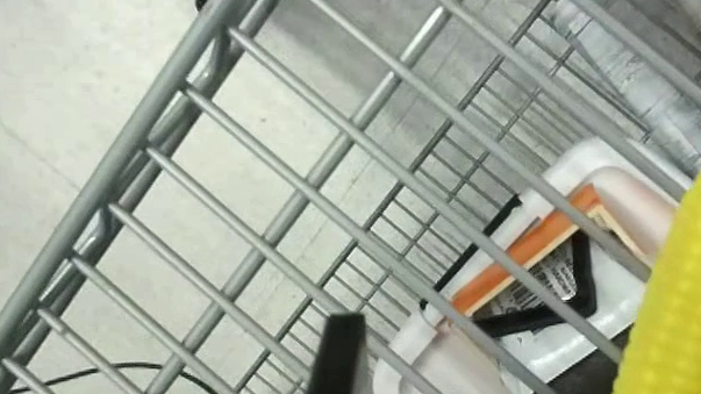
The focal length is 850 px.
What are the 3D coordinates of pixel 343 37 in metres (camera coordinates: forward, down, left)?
(0.926, -0.168, 0.005)

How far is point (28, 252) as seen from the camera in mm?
1072

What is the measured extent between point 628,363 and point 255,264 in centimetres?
10.3

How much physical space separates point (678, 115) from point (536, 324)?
0.841ft

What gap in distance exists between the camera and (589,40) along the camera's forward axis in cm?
72.0

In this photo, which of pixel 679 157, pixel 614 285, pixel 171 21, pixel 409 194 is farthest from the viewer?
pixel 171 21

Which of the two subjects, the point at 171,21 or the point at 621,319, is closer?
the point at 621,319

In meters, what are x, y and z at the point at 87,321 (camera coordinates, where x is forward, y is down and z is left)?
(1.059, 0.151, 0.311)

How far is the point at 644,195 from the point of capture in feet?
1.876

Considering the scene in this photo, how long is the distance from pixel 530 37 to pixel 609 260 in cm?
30.3

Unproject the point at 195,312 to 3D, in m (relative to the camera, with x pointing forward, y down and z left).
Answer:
(1.017, 0.136, 0.178)

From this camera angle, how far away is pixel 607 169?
22.67 inches

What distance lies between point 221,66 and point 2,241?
0.922 m

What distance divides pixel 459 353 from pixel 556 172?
0.147 m

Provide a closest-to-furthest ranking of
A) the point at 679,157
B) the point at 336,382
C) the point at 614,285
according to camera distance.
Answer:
the point at 336,382, the point at 614,285, the point at 679,157

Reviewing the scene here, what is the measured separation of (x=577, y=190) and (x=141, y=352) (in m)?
0.641

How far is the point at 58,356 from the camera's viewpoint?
3.518 ft

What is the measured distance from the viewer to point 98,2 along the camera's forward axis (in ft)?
3.331

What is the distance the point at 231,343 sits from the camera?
101.0cm

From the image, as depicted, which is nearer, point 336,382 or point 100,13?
point 336,382

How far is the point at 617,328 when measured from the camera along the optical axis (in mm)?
546

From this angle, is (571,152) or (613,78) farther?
(613,78)

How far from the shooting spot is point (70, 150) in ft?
3.420
